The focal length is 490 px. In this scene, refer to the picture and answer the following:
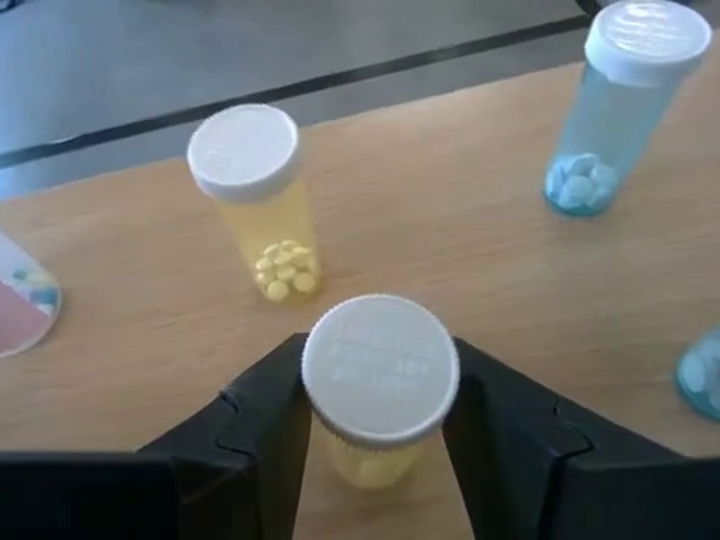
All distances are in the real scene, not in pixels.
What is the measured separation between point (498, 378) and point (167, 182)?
157 mm

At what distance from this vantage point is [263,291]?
16.0cm

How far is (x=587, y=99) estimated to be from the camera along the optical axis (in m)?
0.139

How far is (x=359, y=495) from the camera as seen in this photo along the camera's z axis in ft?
0.438

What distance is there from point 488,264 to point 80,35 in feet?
8.143

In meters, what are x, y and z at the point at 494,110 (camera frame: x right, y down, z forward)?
(0.054, -0.065, 0.201)

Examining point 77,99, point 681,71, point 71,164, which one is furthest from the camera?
point 77,99

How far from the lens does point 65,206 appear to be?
18.9cm

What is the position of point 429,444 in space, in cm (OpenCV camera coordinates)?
(2.0, 5.0, 13.9)

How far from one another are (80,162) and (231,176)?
1834 millimetres

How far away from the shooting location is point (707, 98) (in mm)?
196

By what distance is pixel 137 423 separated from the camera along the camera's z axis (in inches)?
5.66

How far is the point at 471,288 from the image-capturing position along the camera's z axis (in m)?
0.160

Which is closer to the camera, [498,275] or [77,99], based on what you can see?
[498,275]

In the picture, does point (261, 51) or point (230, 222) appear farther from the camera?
point (261, 51)

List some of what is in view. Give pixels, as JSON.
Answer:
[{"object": "yellow bottle", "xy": [377, 393]}]

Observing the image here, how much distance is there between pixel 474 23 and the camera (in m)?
1.871

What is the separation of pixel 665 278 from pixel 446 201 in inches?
2.92
